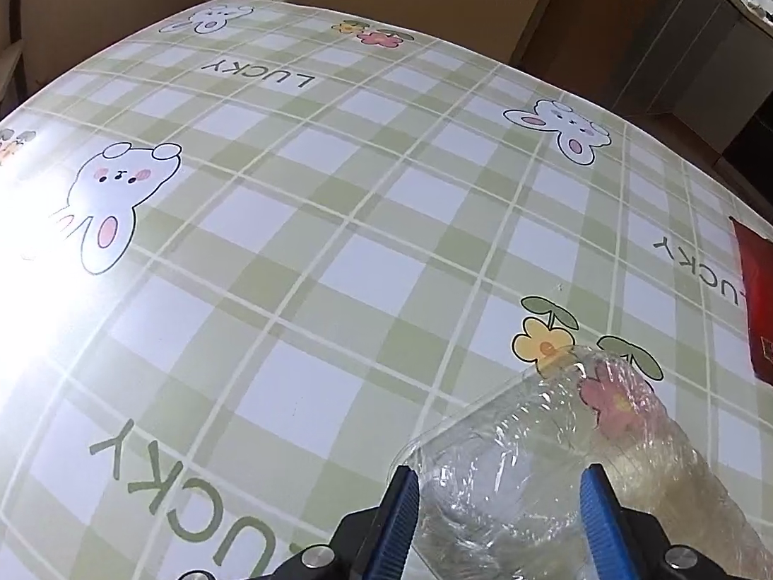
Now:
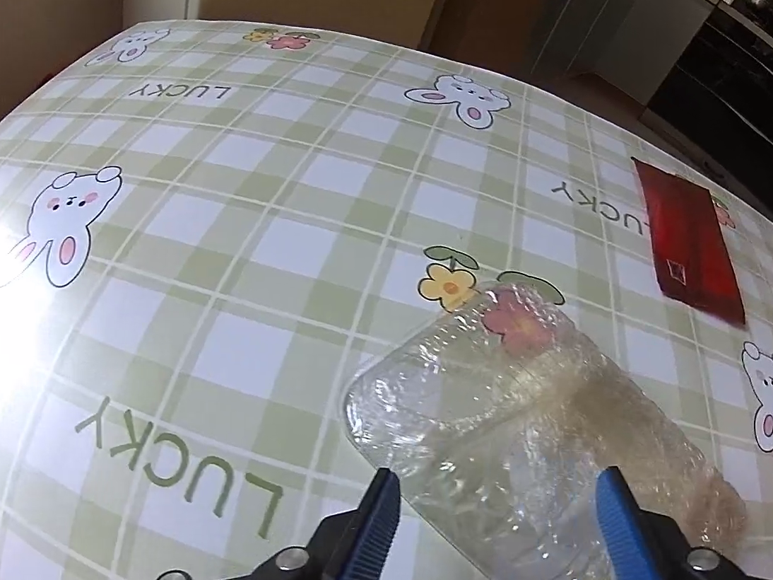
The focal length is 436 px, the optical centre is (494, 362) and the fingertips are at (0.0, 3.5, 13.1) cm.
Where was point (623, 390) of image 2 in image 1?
[710, 490]
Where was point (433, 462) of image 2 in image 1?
[499, 574]
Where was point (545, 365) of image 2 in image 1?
[636, 461]
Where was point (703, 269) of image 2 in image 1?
out of view
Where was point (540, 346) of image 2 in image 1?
[636, 432]
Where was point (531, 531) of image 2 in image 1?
out of view
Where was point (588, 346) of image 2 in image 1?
[679, 439]
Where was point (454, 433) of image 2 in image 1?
[529, 542]
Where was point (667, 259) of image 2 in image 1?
[761, 335]
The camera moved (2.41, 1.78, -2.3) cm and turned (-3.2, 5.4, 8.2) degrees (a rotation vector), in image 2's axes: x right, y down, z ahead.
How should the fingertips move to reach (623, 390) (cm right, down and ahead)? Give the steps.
Match in image 1: (710, 490)
Lens distortion: too large to triangulate
Depth: about 18.5 cm
Right of the camera = (x - centre x) * depth / focal length = (623 - 494) * 18.5 / 436 = 5.5 cm
Down from the camera = (y - centre y) * depth / focal length = (390 - 362) * 18.5 / 436 = 1.2 cm
Offset = (right, down, depth) - fingertips = (5.5, 1.2, 18.5) - (0.0, 3.5, 13.1) = (5.5, -2.3, 5.4) cm
If I closed now, would that point be between the fingertips? no
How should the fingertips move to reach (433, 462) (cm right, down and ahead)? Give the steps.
Match in image 1: (499, 574)
Lens distortion: too large to triangulate
Depth: about 15.0 cm
Right of the camera = (x - centre x) * depth / focal length = (433 - 494) * 15.0 / 436 = -2.1 cm
Down from the camera = (y - centre y) * depth / focal length = (462 - 362) * 15.0 / 436 = 3.4 cm
Offset = (right, down, depth) - fingertips = (-2.1, 3.4, 15.0) - (0.0, 3.5, 13.1) = (-2.1, -0.1, 1.9) cm
If I closed now, would that point be between the fingertips? no
